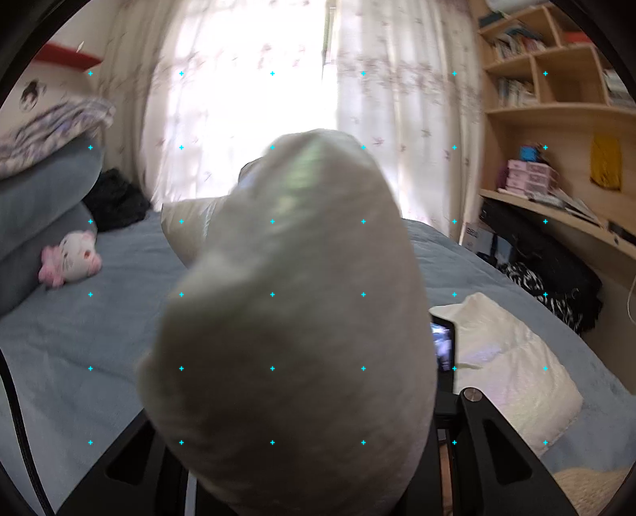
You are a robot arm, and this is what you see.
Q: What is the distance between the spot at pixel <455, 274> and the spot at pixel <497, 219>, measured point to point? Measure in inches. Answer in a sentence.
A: The spot at pixel <497, 219> lies at a distance from the spot at pixel <455, 274> of about 28.2 inches.
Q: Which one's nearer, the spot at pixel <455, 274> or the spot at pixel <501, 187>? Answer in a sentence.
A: Of the spot at pixel <501, 187> and the spot at pixel <455, 274>, the one nearer the lens is the spot at pixel <455, 274>.
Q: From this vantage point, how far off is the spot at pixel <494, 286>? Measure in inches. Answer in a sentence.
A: Seen from the camera, the spot at pixel <494, 286> lies at a depth of 19.1 inches.
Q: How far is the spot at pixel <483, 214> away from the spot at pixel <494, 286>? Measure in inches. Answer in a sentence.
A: From the spot at pixel <483, 214> to the spot at pixel <494, 286> it is 31.2 inches.
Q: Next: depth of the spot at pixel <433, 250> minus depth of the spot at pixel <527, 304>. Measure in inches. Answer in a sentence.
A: Relative to the spot at pixel <527, 304>, the spot at pixel <433, 250> is further back by 10.7 inches.
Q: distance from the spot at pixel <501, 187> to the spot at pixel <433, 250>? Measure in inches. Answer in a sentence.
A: Measured in 3D, the distance from the spot at pixel <501, 187> to the spot at pixel <433, 250> is 33.7 inches.
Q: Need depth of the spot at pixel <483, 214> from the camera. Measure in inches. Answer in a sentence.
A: The distance from the camera to the spot at pixel <483, 214> is 42.2 inches.
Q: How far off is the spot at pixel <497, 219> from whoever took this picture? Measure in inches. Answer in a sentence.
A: The scene depth at the spot at pixel <497, 219> is 37.6 inches.
